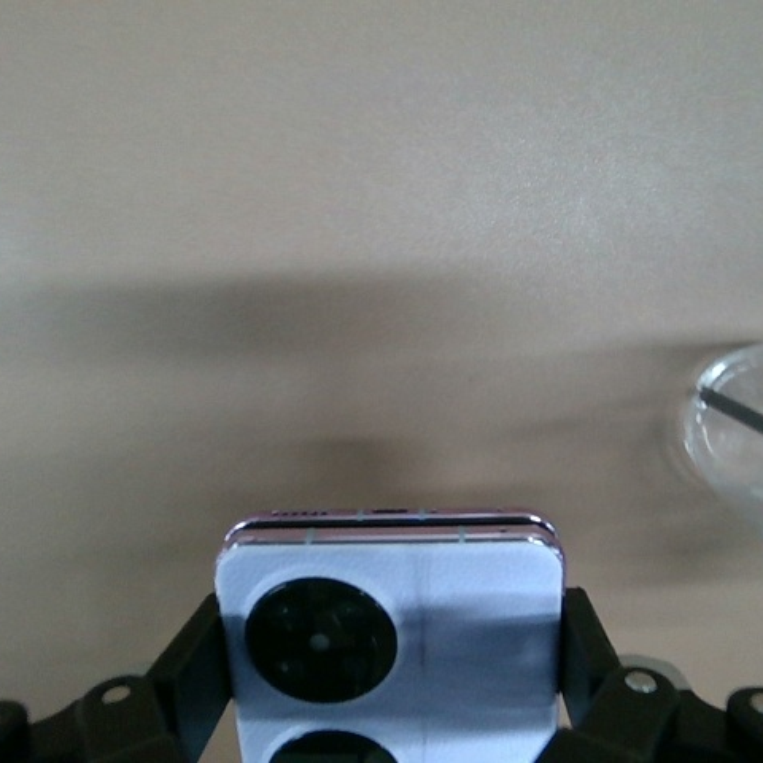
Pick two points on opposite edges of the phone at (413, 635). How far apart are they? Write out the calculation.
True span ≈ 7.0 cm
Endpoints: (228, 635), (558, 635)
Apparent span = 558 - 228 = 330 px
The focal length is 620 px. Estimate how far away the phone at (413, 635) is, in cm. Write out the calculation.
Distance = focal length × true span / apparent span = 620 × 7.0 / 330 = 13.2 cm
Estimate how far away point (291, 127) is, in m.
0.208
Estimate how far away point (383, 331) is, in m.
0.223
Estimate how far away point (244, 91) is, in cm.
20.5
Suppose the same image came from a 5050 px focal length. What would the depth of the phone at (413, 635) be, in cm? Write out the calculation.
Distance = focal length × true span / apparent span = 5050 × 7.0 / 330 = 107.1 cm
